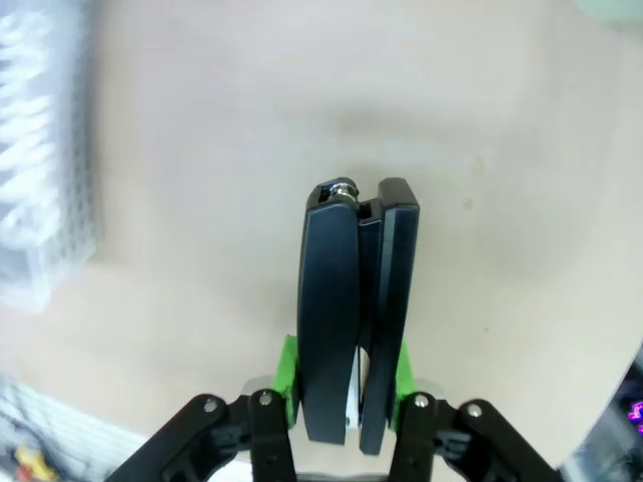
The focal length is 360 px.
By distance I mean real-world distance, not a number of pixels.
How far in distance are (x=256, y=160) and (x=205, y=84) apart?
5.5cm

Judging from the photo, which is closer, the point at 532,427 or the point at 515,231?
the point at 515,231

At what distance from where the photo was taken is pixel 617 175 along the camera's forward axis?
0.619 feet

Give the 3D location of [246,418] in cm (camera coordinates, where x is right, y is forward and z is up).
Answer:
(-2.2, 9.9, -5.0)

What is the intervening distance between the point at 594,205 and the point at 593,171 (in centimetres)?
2.4

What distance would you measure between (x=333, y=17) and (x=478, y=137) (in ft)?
0.349

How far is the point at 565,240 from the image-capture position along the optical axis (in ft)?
0.681

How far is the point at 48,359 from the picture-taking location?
0.913 feet

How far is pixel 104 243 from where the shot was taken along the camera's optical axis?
0.227 meters

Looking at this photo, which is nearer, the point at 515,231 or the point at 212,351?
the point at 515,231

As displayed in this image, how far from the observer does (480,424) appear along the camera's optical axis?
0.304ft

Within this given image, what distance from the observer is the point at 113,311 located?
0.814ft

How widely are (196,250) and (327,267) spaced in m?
0.144

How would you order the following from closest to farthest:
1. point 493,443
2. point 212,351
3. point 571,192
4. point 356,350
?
1. point 493,443
2. point 356,350
3. point 571,192
4. point 212,351

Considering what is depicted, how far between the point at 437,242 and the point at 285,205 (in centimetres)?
9.4

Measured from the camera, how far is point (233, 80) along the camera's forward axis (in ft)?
0.608

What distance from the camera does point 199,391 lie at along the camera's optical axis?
0.270 metres

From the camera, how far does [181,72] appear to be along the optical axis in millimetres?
184

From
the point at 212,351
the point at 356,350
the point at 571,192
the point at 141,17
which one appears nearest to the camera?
the point at 356,350

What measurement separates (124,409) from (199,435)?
0.890 ft

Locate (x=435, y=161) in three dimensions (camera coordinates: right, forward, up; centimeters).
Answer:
(6.5, 19.6, 5.1)

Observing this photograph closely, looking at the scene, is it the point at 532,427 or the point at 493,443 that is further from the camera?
the point at 532,427

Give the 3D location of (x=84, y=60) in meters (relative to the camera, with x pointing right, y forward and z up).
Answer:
(-0.147, 0.169, 0.118)
